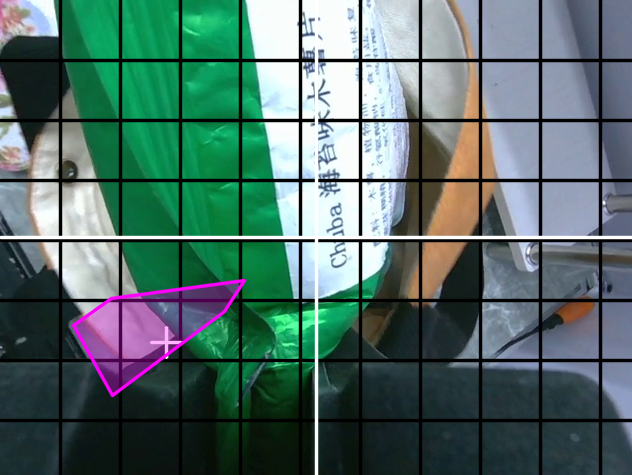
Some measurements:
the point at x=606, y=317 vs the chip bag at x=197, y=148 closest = The chip bag at x=197, y=148
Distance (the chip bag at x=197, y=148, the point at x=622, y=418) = 7.0 cm
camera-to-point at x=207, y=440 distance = 7.5 cm
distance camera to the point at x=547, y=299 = 66.1 cm
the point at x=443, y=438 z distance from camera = 3.0 cm
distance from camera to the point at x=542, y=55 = 54.4 cm
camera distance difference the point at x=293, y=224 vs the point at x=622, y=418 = 5.2 cm
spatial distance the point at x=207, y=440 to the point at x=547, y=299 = 69.4 cm
